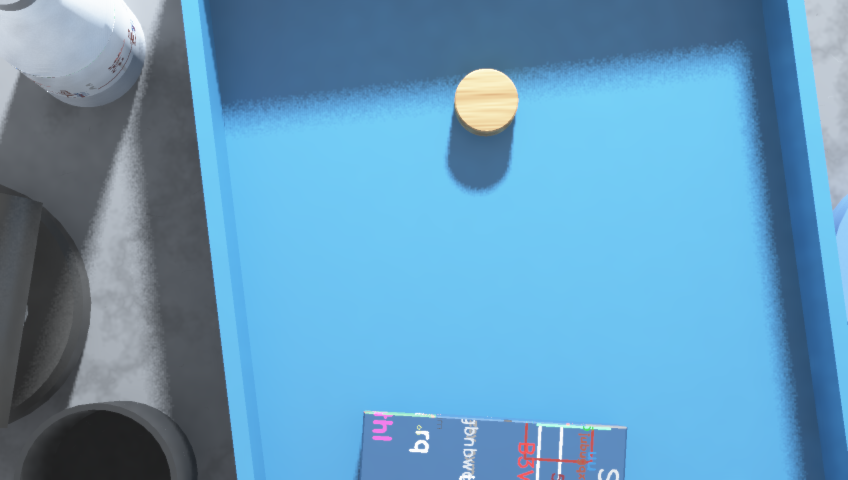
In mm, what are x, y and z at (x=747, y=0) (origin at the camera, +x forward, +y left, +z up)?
(1145, -168, 124)

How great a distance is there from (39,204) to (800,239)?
1.246ft

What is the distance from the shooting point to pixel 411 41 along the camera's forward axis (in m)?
1.144

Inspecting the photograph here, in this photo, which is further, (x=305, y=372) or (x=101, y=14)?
(x=305, y=372)

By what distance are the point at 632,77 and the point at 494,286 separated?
5.10 inches

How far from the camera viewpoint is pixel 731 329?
3.723 ft

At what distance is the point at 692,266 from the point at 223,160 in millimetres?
246

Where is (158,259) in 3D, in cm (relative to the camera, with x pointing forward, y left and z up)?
(114.0, 13.7, -1.0)

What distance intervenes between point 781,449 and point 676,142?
0.166 metres

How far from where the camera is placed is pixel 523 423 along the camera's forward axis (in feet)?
3.509

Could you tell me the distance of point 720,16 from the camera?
1144 millimetres

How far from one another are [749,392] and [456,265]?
16.4 cm

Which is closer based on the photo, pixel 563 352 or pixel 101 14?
pixel 101 14

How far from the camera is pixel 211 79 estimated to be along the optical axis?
1.096 meters

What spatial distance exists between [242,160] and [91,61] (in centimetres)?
13.4

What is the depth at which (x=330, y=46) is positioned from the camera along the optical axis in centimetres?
114.3

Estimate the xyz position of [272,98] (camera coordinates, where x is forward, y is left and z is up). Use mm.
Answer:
(1142, 78, 73)

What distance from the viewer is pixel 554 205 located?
3.735ft

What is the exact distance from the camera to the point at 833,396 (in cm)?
107.9

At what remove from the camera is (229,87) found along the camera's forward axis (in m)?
1.142

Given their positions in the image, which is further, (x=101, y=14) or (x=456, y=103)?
(x=456, y=103)
